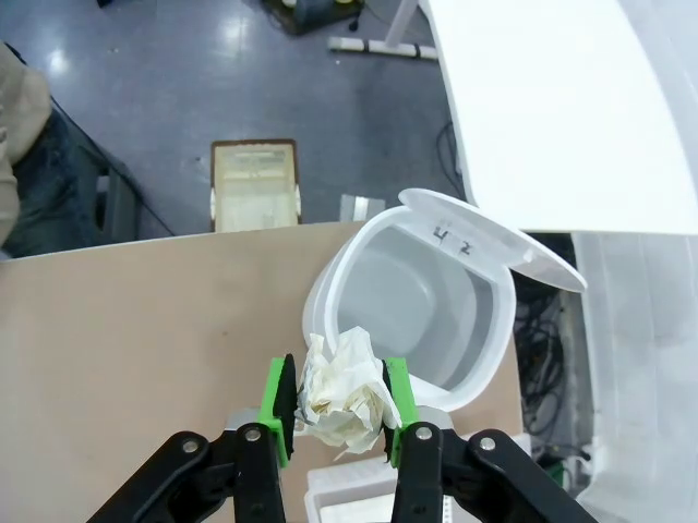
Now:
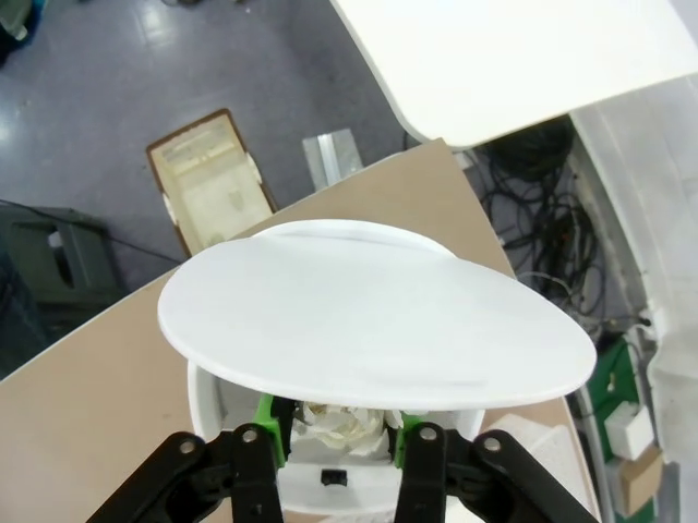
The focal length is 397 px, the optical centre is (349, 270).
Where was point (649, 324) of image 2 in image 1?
[589, 458]
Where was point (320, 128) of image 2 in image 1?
[360, 190]
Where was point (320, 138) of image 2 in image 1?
[357, 199]
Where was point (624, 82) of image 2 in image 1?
[630, 226]
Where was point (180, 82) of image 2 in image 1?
[257, 100]
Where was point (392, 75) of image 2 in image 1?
[473, 164]
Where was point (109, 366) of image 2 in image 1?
[191, 282]
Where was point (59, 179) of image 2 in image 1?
[116, 133]
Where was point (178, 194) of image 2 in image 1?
[220, 195]
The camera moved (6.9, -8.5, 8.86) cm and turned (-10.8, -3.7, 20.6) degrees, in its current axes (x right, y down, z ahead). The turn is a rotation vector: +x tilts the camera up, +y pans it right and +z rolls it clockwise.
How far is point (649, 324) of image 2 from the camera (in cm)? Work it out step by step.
In image 1: (589, 458)
Lens distortion: too large to triangulate
Depth by eye ~ 120.5 cm
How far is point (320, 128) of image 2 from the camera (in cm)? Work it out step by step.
In image 1: (360, 190)
Lens distortion: too large to triangulate
Depth by eye ~ 119.4 cm
